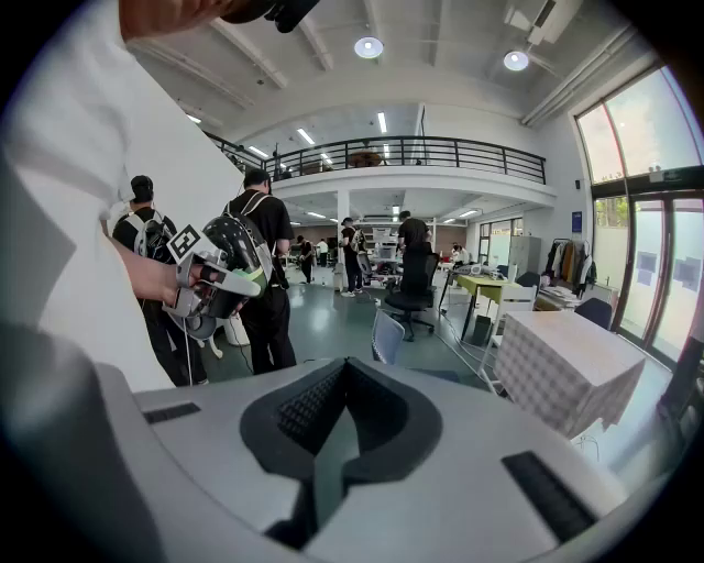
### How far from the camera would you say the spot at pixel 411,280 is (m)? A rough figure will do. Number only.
2.19

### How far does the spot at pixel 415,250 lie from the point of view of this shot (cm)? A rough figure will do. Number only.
218

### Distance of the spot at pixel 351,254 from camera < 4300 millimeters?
yes

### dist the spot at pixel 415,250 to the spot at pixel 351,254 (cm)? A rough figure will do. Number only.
152

